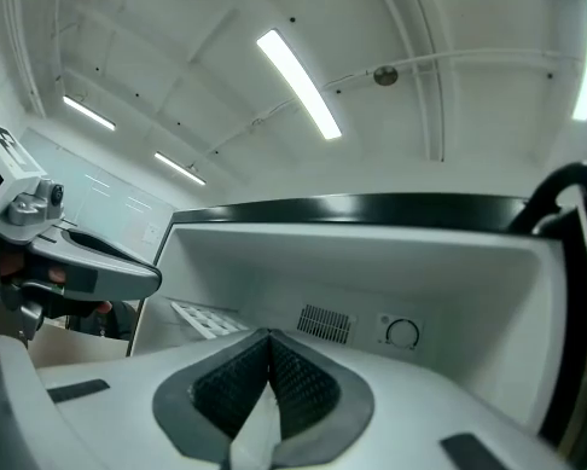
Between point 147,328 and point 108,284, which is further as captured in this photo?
point 147,328

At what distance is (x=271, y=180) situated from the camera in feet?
12.62

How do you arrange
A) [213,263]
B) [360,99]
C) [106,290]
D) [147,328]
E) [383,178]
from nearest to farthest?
[106,290] → [147,328] → [213,263] → [360,99] → [383,178]

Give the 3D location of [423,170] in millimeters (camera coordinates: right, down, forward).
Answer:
(1835, -902, 2269)

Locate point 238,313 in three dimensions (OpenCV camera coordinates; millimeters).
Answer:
(-110, 161, 340)

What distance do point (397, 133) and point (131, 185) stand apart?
5.05 metres

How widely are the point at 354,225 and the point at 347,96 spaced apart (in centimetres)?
266.1

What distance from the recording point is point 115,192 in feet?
8.98

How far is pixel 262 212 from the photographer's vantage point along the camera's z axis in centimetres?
14.5

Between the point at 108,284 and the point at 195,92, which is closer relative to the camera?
the point at 108,284

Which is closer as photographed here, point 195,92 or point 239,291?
point 239,291

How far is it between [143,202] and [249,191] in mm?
2491

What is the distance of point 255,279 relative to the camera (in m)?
0.37

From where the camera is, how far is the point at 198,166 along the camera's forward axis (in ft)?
13.03

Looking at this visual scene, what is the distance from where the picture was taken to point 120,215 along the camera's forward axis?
9.293ft

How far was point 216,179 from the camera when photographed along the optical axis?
14.555 ft

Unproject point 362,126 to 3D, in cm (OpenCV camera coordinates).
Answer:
(100.3, -152.7, 233.6)

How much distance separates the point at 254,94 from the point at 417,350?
3102 mm

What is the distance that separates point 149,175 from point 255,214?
4756 millimetres

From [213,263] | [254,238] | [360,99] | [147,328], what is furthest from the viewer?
[360,99]

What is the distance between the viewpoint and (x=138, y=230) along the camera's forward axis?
10.380 feet

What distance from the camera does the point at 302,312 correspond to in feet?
0.99

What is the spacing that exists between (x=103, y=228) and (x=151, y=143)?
7.485 feet
